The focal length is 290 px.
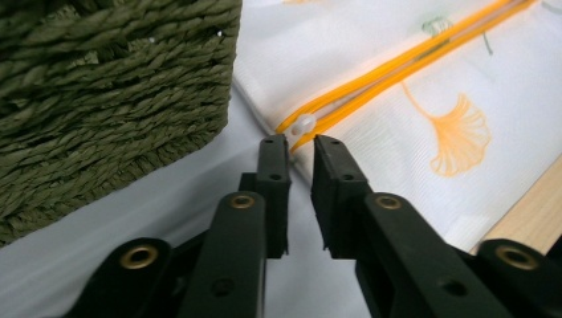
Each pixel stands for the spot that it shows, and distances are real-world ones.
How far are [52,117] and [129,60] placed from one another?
25 mm

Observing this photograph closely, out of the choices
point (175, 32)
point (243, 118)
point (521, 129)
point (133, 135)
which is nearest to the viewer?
point (175, 32)

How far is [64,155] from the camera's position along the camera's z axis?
3.35 inches

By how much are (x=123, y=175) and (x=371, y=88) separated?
12.5cm

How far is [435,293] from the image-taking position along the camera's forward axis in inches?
1.79

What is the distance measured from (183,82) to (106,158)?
0.038 meters

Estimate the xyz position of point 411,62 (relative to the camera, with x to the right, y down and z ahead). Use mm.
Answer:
(76, -55, 165)

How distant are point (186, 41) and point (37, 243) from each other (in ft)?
0.289

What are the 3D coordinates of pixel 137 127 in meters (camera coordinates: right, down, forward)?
(-0.046, -0.010, 0.092)

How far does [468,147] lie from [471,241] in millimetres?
52

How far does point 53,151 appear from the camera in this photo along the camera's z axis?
0.080m

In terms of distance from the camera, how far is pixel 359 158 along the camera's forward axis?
0.431 ft

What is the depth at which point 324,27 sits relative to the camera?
16.1cm

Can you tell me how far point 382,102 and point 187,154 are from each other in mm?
101

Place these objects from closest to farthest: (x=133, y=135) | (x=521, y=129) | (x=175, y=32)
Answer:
(x=175, y=32) → (x=133, y=135) → (x=521, y=129)

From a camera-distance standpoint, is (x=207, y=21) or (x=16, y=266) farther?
(x=16, y=266)

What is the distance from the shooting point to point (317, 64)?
0.491 ft

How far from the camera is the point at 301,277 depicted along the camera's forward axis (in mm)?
118

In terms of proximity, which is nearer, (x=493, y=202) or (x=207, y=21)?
(x=207, y=21)

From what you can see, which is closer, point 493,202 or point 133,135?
point 133,135

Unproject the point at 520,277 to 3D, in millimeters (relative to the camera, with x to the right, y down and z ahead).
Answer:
(45, 22, 53)

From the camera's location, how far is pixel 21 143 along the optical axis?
0.070m

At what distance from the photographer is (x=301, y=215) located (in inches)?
4.57
